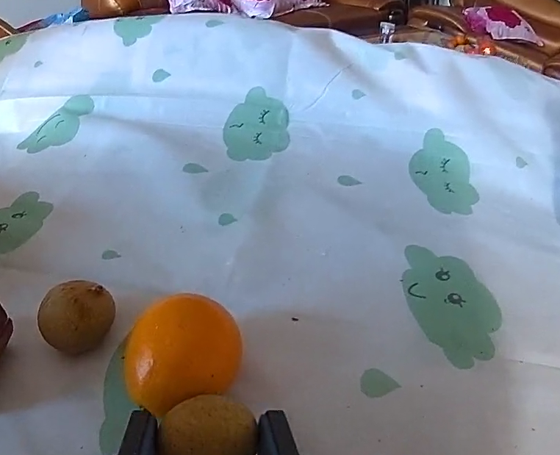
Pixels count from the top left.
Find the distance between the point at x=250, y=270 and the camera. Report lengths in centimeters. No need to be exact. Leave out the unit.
19
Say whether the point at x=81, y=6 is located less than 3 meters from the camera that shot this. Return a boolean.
True
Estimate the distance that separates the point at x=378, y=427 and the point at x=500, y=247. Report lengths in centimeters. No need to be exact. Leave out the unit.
13
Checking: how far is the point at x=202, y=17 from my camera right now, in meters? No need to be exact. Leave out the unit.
0.32
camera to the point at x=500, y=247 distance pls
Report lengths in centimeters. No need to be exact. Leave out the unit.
22
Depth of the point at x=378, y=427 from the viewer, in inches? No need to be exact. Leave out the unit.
5
